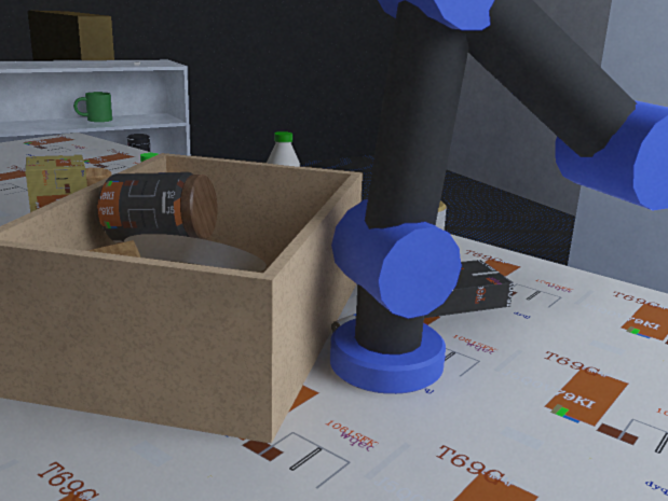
distant one of the jar at 158,205, the point at 289,182:
the point at 289,182
distance from camera to the plate at 195,252:
80.9 centimetres
camera-nearest of the point at 648,216 and the point at 251,249:
the point at 251,249
camera depth of the point at 219,231:
104.7 centimetres
the point at 72,231 depth:
82.0 centimetres
measured depth of the point at 40,95:
206.9 centimetres
the point at 473,435 depth value:
69.4 centimetres
